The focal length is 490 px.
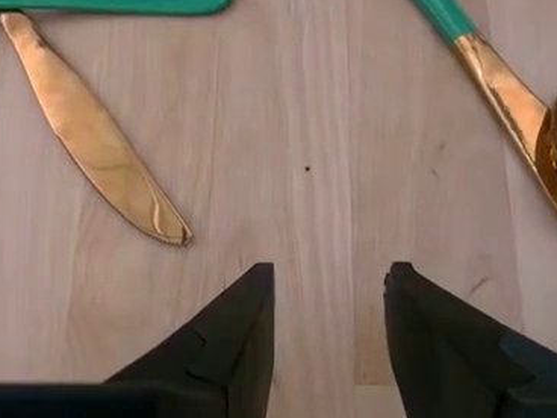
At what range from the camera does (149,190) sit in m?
0.167

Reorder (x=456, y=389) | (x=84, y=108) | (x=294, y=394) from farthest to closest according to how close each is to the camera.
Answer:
(x=84, y=108), (x=294, y=394), (x=456, y=389)

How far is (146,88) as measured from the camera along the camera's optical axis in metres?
0.182

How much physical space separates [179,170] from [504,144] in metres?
0.108

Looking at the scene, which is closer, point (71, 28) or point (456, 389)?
point (456, 389)

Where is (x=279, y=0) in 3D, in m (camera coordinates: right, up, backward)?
(0.000, 0.079, -0.183)

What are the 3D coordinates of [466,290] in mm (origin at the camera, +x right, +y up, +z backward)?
(55, -24, -142)

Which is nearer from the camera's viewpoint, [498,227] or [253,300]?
[253,300]

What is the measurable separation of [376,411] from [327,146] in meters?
0.083

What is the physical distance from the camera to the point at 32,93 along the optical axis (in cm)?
19.0

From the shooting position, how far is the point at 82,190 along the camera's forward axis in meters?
0.174

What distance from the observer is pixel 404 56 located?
167 mm

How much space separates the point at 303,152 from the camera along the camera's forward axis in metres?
0.164

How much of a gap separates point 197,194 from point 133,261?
3.1 centimetres

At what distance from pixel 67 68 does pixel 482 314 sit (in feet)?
0.565

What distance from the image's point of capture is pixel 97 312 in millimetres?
161

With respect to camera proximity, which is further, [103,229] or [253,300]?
[103,229]

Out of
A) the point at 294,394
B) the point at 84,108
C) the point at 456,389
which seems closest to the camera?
the point at 456,389

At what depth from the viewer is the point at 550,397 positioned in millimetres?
55

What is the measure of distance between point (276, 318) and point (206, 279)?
0.086 feet

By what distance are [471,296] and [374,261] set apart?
0.029 metres

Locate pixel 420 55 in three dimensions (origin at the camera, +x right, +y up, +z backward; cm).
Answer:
(4.9, 5.3, -16.6)

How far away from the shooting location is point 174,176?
0.557ft
